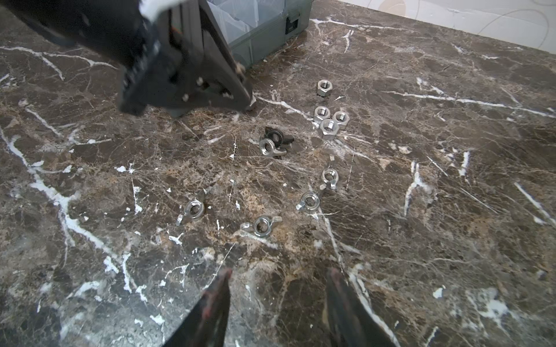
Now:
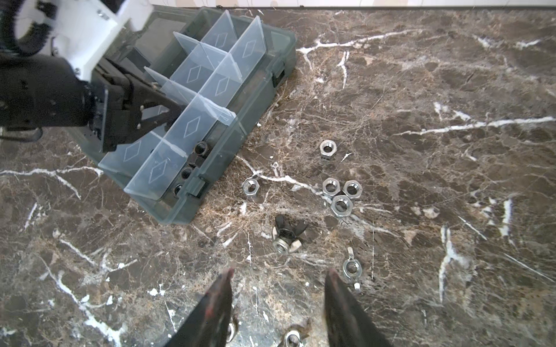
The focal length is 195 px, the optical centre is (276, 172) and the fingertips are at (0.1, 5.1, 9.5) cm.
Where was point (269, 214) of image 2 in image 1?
[259, 126]
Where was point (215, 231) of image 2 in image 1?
[202, 129]
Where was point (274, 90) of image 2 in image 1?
[285, 37]
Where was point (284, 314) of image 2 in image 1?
[257, 205]
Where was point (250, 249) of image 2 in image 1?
[234, 150]
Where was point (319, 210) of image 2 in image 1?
[307, 131]
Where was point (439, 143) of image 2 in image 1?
[417, 104]
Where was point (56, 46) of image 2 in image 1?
out of view
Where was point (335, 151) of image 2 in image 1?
[331, 89]
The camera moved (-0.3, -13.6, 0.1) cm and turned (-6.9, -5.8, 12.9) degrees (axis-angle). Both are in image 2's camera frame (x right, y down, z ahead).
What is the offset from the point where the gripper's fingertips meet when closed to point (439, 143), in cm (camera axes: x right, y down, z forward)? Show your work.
Same point in image 1: (417, 104)
Lens distortion: small
Corrected for the turn = (417, 104) rotated by (6.9, 5.8, -12.9) degrees = (435, 32)
Shift in y = 32 − 143 = -111 px
Pixels from centre = 32 − 172 = -140 px
Depth = (focal length × move down − pixels from centre × move ahead) ÷ shift = (195 × (-13.6) − (-140) × 0.1) ÷ (-111) = (-2652 − (-14)) ÷ (-111) = -2638 ÷ (-111) = 23.8 cm
Right of the camera ≈ 19.8 cm
Down from the camera ≈ -3.2 cm
From the fingertips = (right, down, depth) − fingertips = (19.8, -3.2, 23.8) − (0.1, 5.1, 9.5) = (19.7, -8.3, 14.3) cm
If I closed now, would that point be between the fingertips? no
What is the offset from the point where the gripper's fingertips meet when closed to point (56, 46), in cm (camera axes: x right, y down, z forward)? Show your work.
Same point in image 1: out of view, so can't triangulate
Estimated depth ≈ 16.5 cm
Right of the camera ≈ -18.8 cm
Down from the camera ≈ -10.0 cm
From the fingertips = (right, down, depth) − fingertips = (-18.8, -10.0, 16.5) − (0.1, 5.1, 9.5) = (-18.9, -15.1, 7.0) cm
If I closed now, would that point be between the fingertips? no
